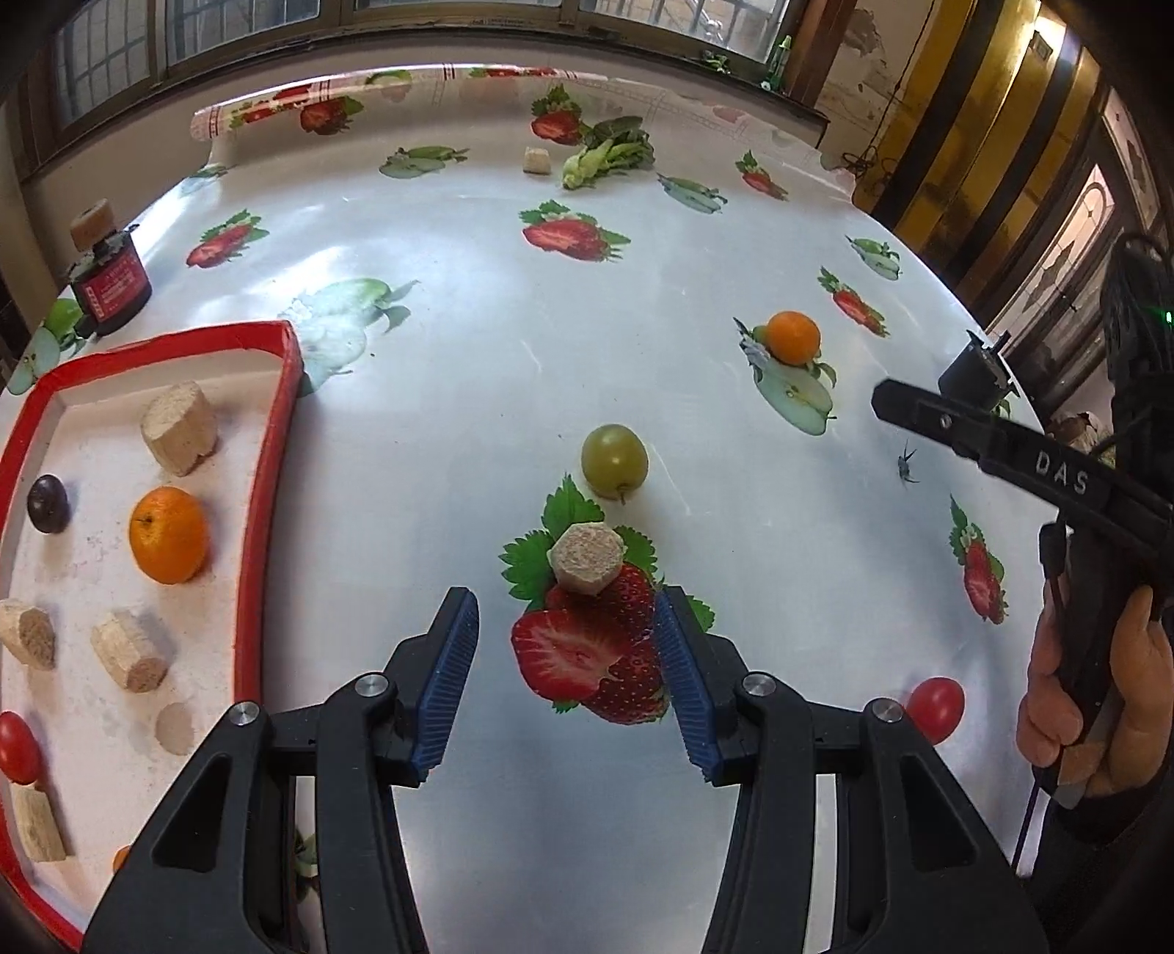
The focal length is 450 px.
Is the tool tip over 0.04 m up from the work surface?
No
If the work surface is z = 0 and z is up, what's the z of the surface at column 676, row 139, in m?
Approximately 0.024 m
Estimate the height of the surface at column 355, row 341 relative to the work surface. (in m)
Approximately 0.000 m
